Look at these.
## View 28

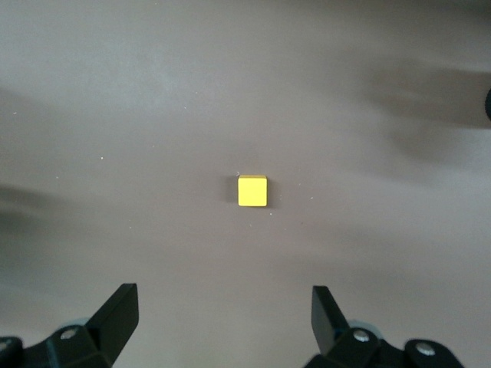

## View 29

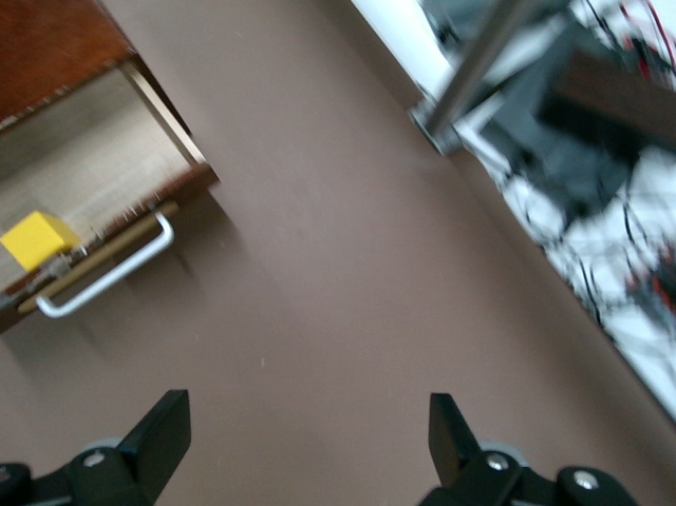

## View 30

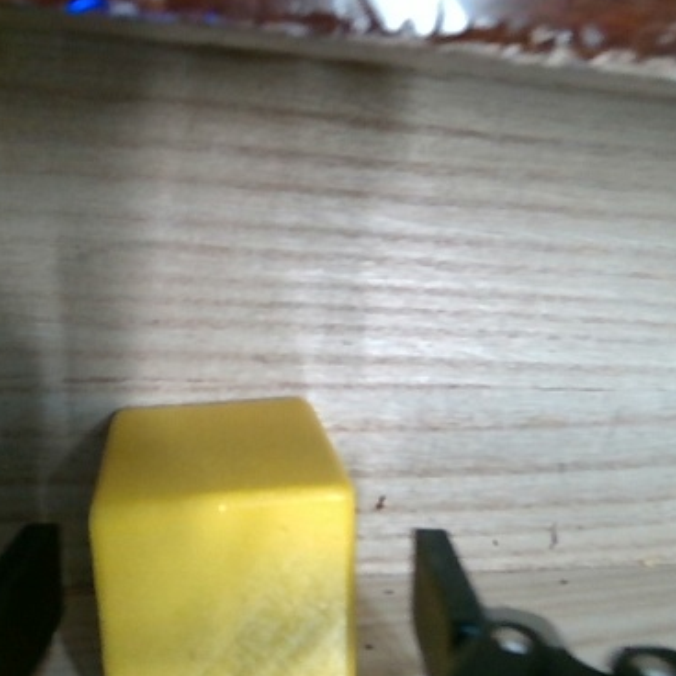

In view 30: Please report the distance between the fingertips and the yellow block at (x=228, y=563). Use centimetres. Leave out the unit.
3.3
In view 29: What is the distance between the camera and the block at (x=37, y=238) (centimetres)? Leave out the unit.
43.5
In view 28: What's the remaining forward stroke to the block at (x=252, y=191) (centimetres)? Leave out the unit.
36.0
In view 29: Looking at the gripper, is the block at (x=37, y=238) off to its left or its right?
left
